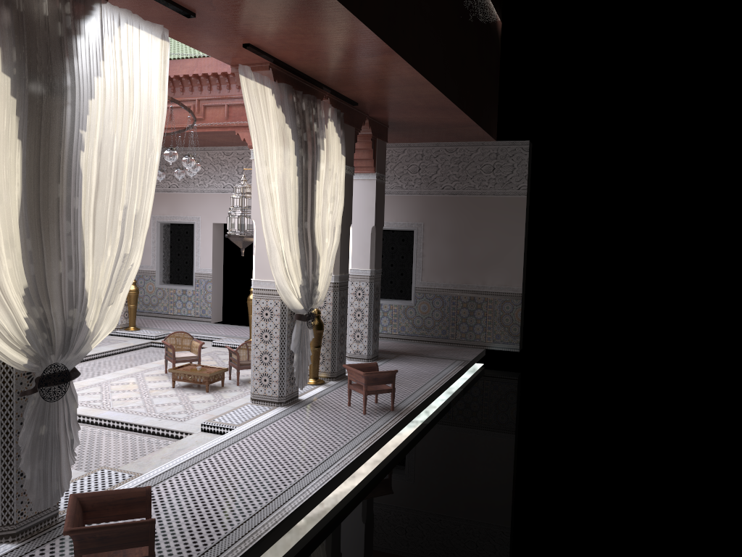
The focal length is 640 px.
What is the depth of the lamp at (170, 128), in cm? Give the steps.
Endpoints: (168, 107), (174, 162)
Real size ≈ 30.6 cm
Apparent size = √((174 − 168)² + (162 − 107)²) = 55 px
Depth = focal length × real size / apparent size = 640 × 30.6 / 55 = 356.1 cm
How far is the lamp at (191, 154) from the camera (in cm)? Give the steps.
Endpoints: (189, 131), (192, 177)
Real size ≈ 32.5 cm
Apparent size = √((192 − 189)² + (177 − 131)²) = 46 px
Depth = focal length × real size / apparent size = 640 × 32.5 / 46 = 452.2 cm
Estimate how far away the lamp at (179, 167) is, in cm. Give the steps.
Endpoints: (181, 133), (178, 181)
Real size ≈ 35.1 cm
Apparent size = √((181 − 178)² + (181 − 133)²) = 48 px
Depth = focal length × real size / apparent size = 640 × 35.1 / 48 = 468.0 cm
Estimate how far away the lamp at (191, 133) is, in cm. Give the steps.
Endpoints: (184, 105), (191, 176)
Real size ≈ 43.3 cm
Apparent size = √((191 − 184)² + (176 − 105)²) = 71 px
Depth = focal length × real size / apparent size = 640 × 43.3 / 71 = 390.3 cm
